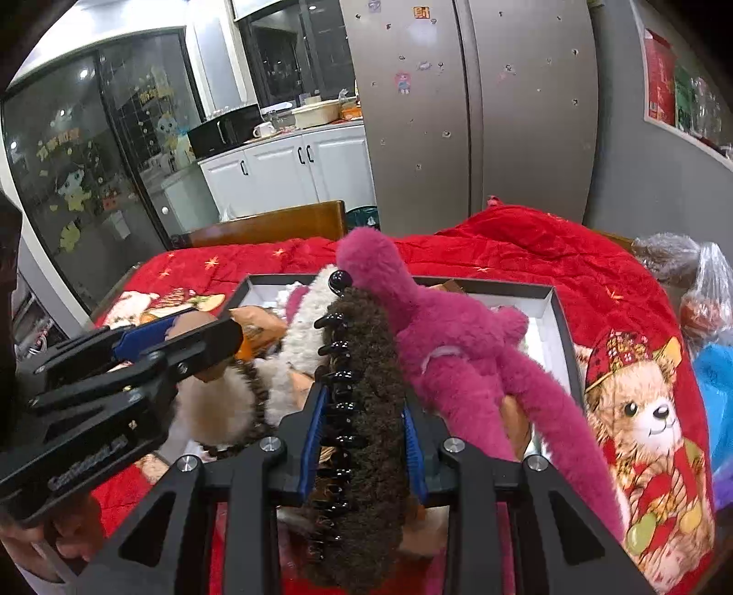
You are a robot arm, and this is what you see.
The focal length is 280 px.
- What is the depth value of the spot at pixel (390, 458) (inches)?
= 3.6
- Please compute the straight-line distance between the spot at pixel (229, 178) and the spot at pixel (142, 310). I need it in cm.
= 167.1
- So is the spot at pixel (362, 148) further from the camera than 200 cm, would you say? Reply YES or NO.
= NO.
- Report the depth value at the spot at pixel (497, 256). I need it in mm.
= 300
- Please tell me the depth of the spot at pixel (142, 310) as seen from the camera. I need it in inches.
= 14.3
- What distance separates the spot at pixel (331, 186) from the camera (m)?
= 1.540
